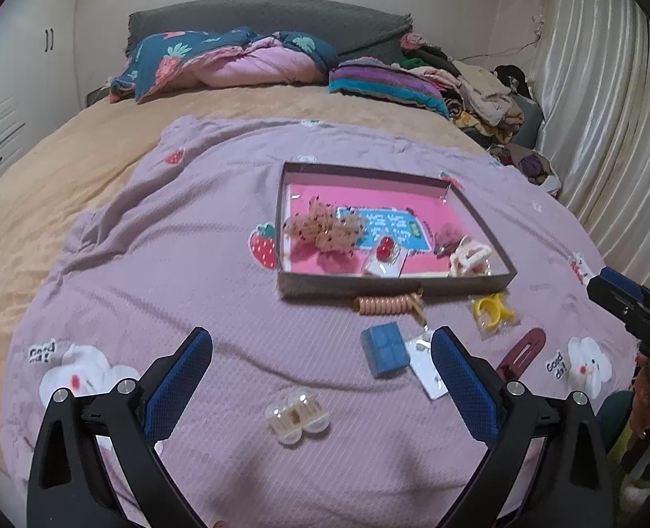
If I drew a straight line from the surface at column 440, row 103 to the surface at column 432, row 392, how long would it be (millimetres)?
1340 mm.

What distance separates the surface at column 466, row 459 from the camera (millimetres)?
164 mm.

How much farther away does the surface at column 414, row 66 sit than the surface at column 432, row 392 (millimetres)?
1157 mm.

